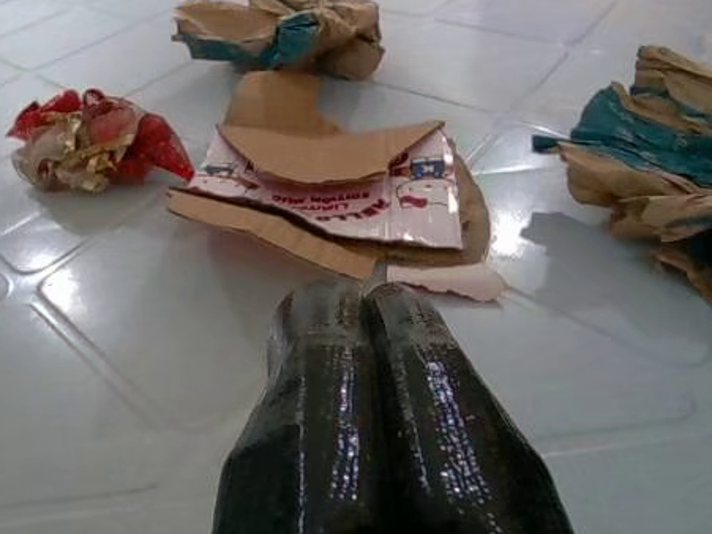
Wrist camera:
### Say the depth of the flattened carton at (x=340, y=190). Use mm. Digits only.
263

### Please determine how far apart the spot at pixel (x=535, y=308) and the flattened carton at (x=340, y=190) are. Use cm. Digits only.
9.5

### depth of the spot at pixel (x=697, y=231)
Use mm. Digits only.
214

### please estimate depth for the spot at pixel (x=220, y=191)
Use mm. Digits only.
262

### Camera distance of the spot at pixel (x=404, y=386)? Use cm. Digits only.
7.1

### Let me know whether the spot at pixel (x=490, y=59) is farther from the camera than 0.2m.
yes

